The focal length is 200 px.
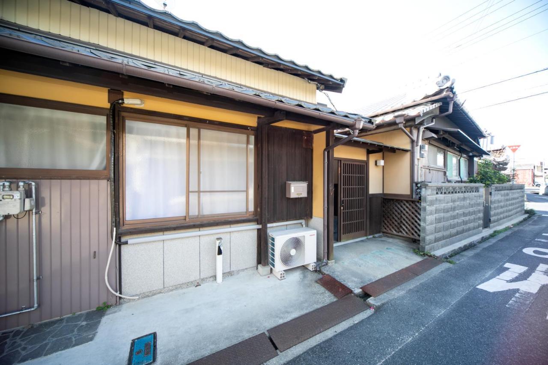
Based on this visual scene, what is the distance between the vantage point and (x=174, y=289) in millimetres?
3328

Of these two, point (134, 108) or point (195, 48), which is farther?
point (195, 48)

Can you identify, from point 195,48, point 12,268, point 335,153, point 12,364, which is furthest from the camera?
point 335,153

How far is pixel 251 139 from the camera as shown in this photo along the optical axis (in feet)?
13.1

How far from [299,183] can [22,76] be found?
166 inches

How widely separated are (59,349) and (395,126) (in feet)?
28.4

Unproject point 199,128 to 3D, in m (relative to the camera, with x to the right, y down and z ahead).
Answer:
(-1.28, -0.93, 3.46)

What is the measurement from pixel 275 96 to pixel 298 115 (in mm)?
739

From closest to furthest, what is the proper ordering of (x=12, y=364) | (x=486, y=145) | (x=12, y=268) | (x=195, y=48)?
(x=12, y=364) → (x=12, y=268) → (x=195, y=48) → (x=486, y=145)

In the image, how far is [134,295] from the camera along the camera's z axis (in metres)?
3.06

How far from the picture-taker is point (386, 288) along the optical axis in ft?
11.6

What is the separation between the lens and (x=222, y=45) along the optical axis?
3.74m

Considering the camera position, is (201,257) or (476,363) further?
(201,257)

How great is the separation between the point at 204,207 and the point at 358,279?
3.18m

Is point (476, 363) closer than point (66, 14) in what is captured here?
Yes

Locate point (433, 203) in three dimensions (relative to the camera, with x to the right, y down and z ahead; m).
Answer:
(4.10, 0.53, 5.14)

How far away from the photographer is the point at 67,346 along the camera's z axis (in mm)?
2260

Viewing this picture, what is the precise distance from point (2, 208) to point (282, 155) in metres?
3.90

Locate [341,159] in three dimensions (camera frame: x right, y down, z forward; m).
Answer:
(1.95, -0.67, 5.80)

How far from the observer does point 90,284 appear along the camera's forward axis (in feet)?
9.29

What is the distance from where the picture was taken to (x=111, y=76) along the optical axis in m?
2.34

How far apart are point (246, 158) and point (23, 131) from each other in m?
3.00

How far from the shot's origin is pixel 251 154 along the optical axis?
400 centimetres
